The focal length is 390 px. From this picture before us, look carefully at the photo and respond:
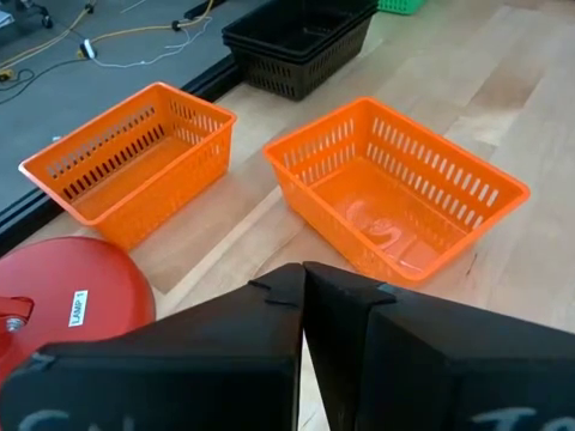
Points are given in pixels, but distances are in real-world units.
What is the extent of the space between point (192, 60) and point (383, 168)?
82.36 inches

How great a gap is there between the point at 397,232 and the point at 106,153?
0.860 feet

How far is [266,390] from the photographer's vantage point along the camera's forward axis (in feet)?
0.110

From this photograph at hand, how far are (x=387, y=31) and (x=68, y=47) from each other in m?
2.539

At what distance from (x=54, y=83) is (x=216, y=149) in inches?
89.96

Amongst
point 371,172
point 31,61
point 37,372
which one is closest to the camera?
point 37,372

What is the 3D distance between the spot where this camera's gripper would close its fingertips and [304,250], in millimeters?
193

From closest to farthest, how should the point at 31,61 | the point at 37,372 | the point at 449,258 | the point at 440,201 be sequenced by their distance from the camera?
the point at 37,372 → the point at 449,258 → the point at 440,201 → the point at 31,61

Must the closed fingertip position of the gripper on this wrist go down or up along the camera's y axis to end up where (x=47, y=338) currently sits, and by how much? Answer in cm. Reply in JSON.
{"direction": "down", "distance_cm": 5.6}

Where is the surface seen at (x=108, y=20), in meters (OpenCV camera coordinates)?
(-1.243, -1.350, 2.608)

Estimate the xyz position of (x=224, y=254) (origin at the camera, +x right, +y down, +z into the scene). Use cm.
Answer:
(-5.0, 3.1, 30.3)

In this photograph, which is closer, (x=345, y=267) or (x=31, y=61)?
(x=345, y=267)

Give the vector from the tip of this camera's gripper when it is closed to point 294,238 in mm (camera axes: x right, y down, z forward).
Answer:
(1, -1, 201)

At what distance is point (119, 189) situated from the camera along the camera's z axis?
345 mm

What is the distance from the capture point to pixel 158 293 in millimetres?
280

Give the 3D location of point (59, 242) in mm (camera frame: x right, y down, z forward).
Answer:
(-170, 20, 277)

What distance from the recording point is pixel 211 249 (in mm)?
306

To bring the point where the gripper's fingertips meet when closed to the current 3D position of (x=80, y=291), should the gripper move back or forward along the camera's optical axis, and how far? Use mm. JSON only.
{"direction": "forward", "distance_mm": 141}

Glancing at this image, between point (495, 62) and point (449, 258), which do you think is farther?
point (495, 62)

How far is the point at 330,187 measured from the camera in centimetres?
34.3

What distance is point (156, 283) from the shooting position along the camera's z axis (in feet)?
0.939

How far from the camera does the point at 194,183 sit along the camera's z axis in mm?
326

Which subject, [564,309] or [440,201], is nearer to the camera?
[564,309]

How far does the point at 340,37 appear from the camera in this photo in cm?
42.6

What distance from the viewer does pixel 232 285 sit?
0.936 ft

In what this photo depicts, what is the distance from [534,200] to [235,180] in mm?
252

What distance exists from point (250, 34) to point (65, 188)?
0.906ft
